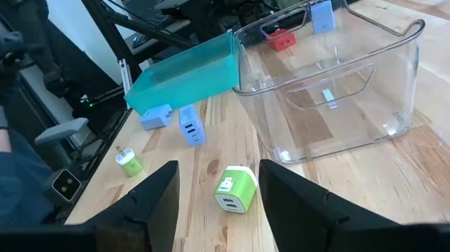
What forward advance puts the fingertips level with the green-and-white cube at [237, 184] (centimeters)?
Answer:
13.0
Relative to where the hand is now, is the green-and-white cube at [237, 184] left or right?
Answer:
right
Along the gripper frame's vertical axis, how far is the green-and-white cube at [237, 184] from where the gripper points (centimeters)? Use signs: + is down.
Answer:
9.4
